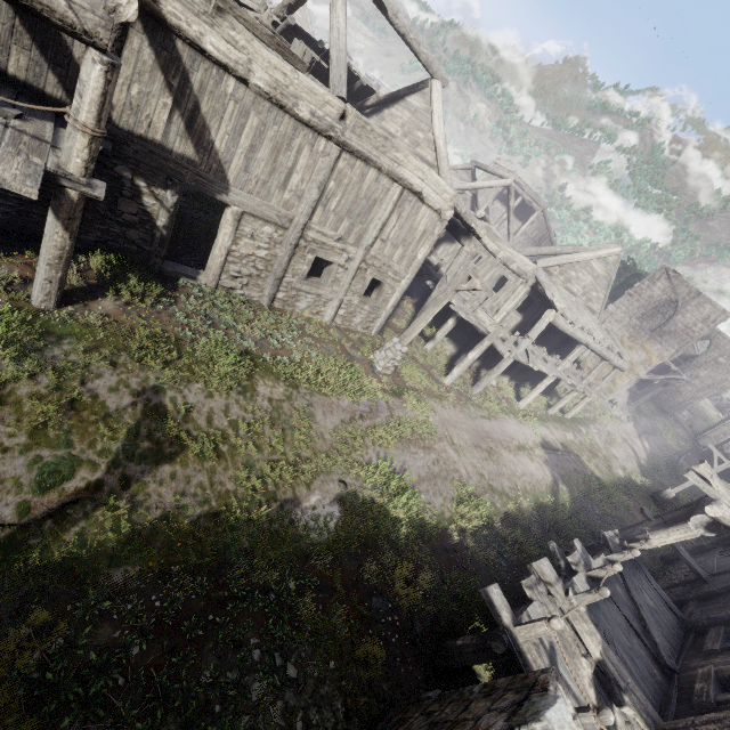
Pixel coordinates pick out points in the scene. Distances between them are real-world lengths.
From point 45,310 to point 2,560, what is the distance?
456cm

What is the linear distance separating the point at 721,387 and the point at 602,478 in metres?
38.3

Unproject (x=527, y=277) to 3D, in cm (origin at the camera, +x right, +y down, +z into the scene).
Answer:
(763, -410, 1714)

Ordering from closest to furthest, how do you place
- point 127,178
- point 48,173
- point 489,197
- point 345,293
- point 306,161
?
point 48,173 < point 127,178 < point 306,161 < point 345,293 < point 489,197

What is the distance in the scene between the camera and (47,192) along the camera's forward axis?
24.9ft

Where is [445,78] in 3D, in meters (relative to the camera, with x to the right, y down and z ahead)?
(2.97, -10.60, 13.49)

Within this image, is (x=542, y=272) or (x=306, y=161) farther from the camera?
(x=542, y=272)

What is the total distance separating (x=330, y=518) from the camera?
7.52 meters

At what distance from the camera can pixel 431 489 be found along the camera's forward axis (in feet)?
33.4

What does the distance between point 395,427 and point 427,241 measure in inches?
260

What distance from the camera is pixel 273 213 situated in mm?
9828

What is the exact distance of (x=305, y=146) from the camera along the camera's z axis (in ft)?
30.0

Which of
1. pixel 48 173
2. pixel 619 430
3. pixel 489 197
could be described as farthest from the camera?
pixel 489 197

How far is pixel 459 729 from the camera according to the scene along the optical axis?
3859 millimetres

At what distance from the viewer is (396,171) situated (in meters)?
10.5

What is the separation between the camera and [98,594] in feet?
15.5

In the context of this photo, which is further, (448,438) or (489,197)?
(489,197)

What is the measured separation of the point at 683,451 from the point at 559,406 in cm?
2748

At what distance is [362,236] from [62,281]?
25.6ft

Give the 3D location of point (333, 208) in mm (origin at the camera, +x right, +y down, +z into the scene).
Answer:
(-904, -4522, 10523)

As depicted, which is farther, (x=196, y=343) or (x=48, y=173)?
(x=196, y=343)

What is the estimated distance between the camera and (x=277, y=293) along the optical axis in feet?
38.3

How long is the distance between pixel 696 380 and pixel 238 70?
194ft
